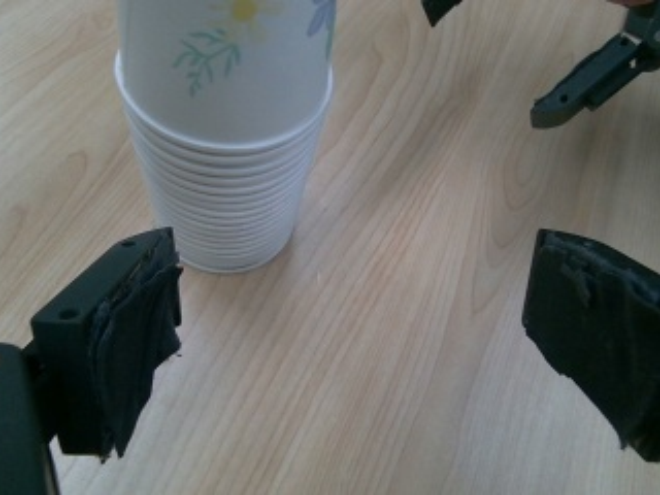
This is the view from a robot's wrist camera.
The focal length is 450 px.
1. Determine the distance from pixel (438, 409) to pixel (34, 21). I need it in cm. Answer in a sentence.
The Euclidean distance from pixel (438, 409) to pixel (34, 21) measures 32.3 centimeters.
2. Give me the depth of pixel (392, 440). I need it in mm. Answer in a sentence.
Pixel (392, 440) appears at a camera distance of 198 millimeters.
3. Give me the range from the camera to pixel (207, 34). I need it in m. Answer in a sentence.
From where the picture was taken, pixel (207, 34) is about 0.108 meters away.
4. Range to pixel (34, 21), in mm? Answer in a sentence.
From the viewpoint of this photo, pixel (34, 21) is 267 millimeters away.
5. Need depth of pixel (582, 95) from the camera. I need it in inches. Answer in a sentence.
Pixel (582, 95) is at a depth of 7.1 inches.
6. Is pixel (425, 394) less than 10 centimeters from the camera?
No
